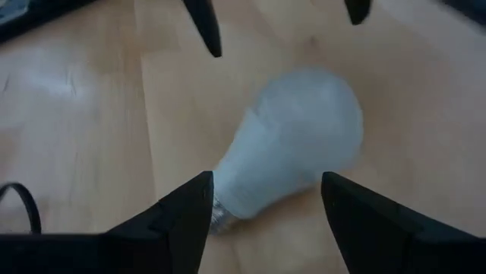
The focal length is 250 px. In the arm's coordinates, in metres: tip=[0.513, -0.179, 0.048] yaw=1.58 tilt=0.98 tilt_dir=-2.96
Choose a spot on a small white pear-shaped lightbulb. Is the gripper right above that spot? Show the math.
Small white pear-shaped lightbulb: pixel (299, 134)
Where the gripper would land: (271, 192)
Offset right in the picture ≈ 0.017 m
Offset up in the picture ≈ 0.020 m
Picture right, in the arm's axes = (cos(yaw), sin(yaw)) = (cos(1.58), sin(1.58)) = (-0.009, 1.000)
Picture up, in the arm's axes = (-sin(yaw), cos(yaw)) = (-1.000, -0.009)
Move = offset right × picture right + offset up × picture up = 0.017 × (-0.009, 1.000) + 0.020 × (-1.000, -0.009) = (-0.020, 0.017) m
Target = tip + move = (0.513, -0.179) + (-0.020, 0.017) = (0.493, -0.162) m
Length of the move = √((-0.020)² + 0.017²) = 0.026 m
Lined up (within 0.02 m)? 0.026 ≥ 0.02, so no
